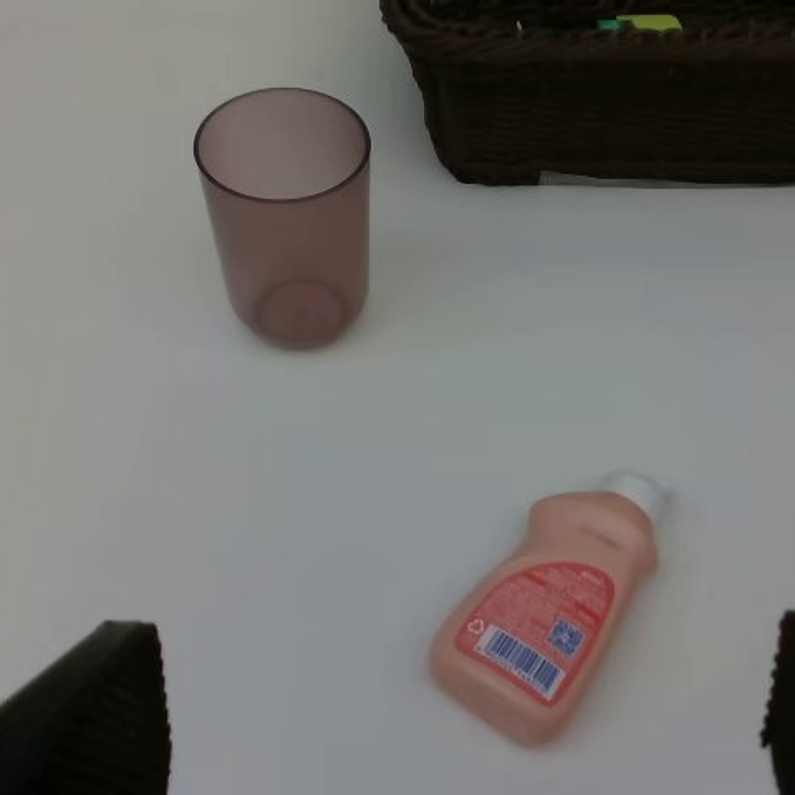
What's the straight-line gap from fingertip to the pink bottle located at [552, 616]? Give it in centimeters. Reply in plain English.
The gap from the gripper tips to the pink bottle located at [552, 616] is around 24.5 cm.
